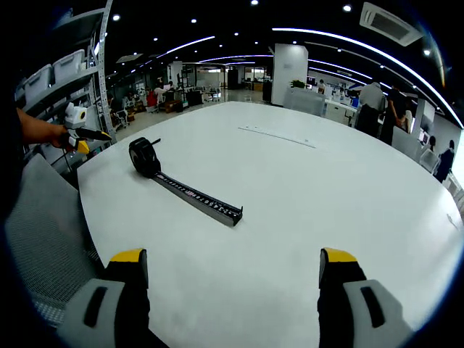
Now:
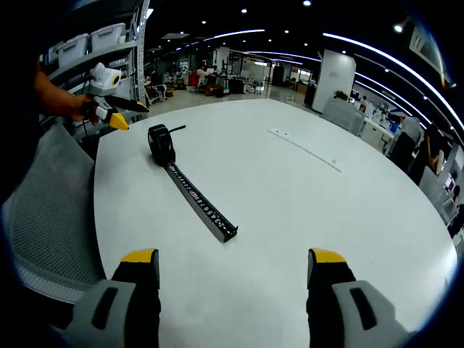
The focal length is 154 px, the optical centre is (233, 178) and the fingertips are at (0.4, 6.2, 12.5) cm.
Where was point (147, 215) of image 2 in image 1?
[147, 224]
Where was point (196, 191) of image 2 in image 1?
[191, 189]
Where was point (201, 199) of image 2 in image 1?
[198, 195]
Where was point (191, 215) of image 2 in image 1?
[190, 211]
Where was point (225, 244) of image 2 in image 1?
[234, 228]
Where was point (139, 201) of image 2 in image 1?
[135, 213]
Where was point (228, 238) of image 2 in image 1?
[237, 221]
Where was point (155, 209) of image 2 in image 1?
[154, 216]
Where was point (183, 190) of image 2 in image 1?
[178, 192]
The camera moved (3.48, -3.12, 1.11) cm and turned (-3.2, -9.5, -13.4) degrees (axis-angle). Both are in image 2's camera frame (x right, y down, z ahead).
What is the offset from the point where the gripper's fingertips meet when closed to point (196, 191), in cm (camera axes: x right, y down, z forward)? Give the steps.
Same point in image 1: (191, 189)
Lens distortion: small
Without the rotation = (191, 189) rotated by (3.2, 9.5, 13.4) degrees = (217, 173)
Shift in x = 217 - 196 = 21 px
Pixels from centre = 217 - 233 = -16 px
Depth = (focal length * move right - pixels from centre * move ahead) / shift = (154 * 3.48 - (-16) * 1.11) / 21 = (535.92 - (-17.76)) / 21 = 553.68 / 21 = 26.4 cm
Right of the camera = (x - centre x) * depth / focal length = (196 - 233) * 26.4 / 154 = -6.3 cm
Down from the camera = (y - centre y) * depth / focal length = (191 - 178) * 26.4 / 154 = 2.2 cm
From the fingertips = (right, down, depth) - fingertips = (-6.3, 2.2, 26.4) - (0.4, 6.2, 12.5) = (-6.7, -4.0, 13.9) cm
If I closed now, would that point be between the fingertips? no
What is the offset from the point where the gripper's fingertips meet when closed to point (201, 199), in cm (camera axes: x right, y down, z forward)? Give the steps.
Same point in image 1: (198, 195)
Lens distortion: small
Without the rotation = (198, 195) rotated by (3.2, 9.5, 13.4) degrees = (222, 181)
Shift in x = 222 - 201 = 21 px
Pixels from centre = 222 - 233 = -11 px
Depth = (focal length * move right - pixels from centre * move ahead) / shift = (154 * 3.48 - (-11) * 1.11) / 21 = (535.92 - (-12.21)) / 21 = 548.13 / 21 = 26.1 cm
Right of the camera ≈ -5.6 cm
Down from the camera ≈ 3.6 cm
From the fingertips = (right, down, depth) - fingertips = (-5.6, 3.6, 26.1) - (0.4, 6.2, 12.5) = (-6.0, -2.6, 13.6) cm
If I closed now, would that point be between the fingertips? no
